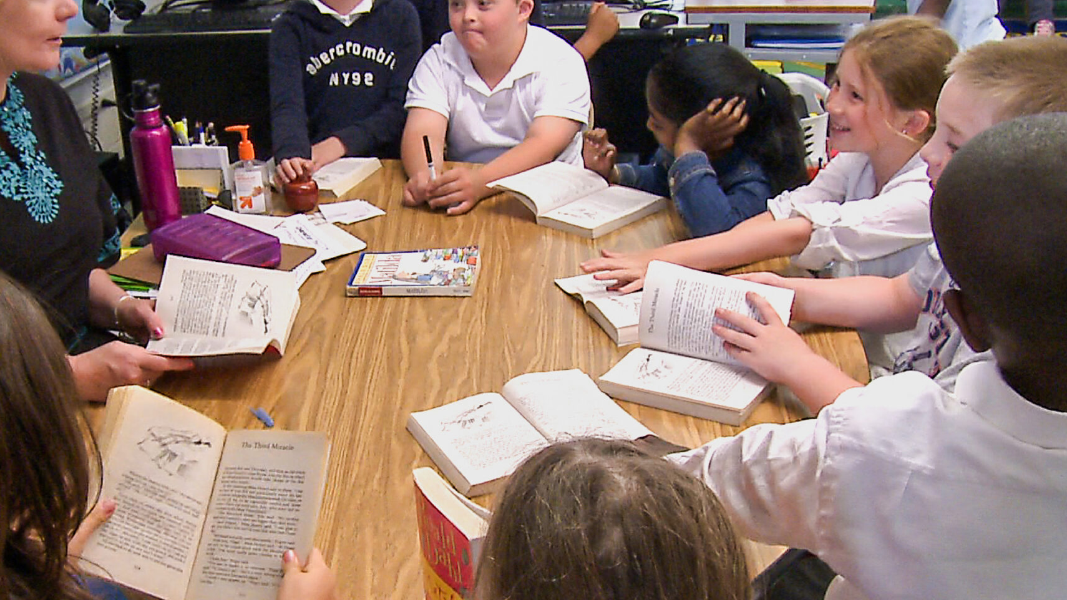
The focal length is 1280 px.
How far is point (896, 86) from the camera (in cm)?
181.1
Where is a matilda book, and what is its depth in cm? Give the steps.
Location: (515, 427)
Endpoints: (422, 446), (614, 401)
Span in the image = √((614 - 422)² + (446 - 401)²) = 197 px
Real span ≈ 21.5 cm
Distance = focal length × real span / span in the image = 1280 × 21.5 / 197 = 139.7 cm
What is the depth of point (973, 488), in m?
1.014
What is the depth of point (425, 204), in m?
2.101
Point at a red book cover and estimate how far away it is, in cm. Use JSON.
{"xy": [448, 559], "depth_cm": 105.4}
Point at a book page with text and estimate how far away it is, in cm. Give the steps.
Location: (155, 493)
Endpoints: (144, 592), (166, 398)
Span in the image = √((166 - 144)² + (592 - 398)²) = 195 px
Real span ≈ 19.3 cm
Distance = focal length × real span / span in the image = 1280 × 19.3 / 195 = 126.7 cm
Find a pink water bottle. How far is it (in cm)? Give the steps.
Location: (153, 157)
Endpoints: (143, 80), (161, 224)
Span in the image = √((161 - 143)² + (224 - 80)²) = 145 px
Real span ≈ 21.7 cm
Distance = focal length × real span / span in the image = 1280 × 21.7 / 145 = 191.6 cm
